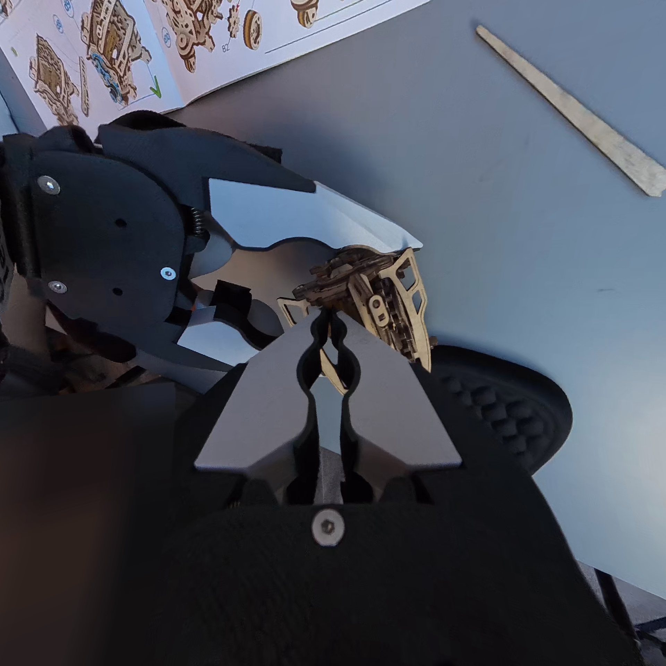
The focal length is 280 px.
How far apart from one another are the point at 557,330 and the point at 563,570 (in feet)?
0.52

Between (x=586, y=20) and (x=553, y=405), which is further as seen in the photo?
(x=553, y=405)

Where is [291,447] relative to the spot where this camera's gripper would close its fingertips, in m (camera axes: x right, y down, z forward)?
(-0.009, 0.041, -0.084)

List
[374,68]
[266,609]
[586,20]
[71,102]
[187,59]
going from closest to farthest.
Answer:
1. [266,609]
2. [586,20]
3. [374,68]
4. [187,59]
5. [71,102]

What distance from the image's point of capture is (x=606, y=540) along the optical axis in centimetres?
24.3

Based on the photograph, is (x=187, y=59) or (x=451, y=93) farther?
(x=187, y=59)

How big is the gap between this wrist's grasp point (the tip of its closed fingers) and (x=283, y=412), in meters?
0.09

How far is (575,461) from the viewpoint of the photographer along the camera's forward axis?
0.698 feet

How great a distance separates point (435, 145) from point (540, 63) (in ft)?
0.15

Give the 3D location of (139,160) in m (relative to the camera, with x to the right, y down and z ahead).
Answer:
(-0.066, -0.059, 0.096)

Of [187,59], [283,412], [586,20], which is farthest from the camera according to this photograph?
[187,59]

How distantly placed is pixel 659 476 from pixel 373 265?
0.25m

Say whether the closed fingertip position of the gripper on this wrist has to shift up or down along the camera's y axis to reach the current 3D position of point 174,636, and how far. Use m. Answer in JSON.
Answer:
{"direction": "down", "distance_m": 0.055}

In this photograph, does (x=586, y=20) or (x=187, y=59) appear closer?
(x=586, y=20)

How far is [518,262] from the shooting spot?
15.7 centimetres

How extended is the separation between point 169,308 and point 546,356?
219 millimetres

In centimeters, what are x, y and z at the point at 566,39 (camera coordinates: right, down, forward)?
(9.2, -11.5, 11.0)

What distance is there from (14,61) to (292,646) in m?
0.38

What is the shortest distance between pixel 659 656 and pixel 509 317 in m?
2.79

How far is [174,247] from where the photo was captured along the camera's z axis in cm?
11.2

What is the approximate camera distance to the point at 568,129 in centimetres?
12.3

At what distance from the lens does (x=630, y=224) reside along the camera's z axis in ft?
0.43

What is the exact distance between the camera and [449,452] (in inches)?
2.64

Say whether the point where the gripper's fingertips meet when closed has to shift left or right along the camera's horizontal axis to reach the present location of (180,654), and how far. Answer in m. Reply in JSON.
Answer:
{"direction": "left", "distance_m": 0.019}

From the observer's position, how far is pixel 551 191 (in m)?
0.14

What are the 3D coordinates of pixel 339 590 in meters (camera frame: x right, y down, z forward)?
(0.001, 0.040, 0.043)

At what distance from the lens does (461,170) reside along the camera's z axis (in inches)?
5.70
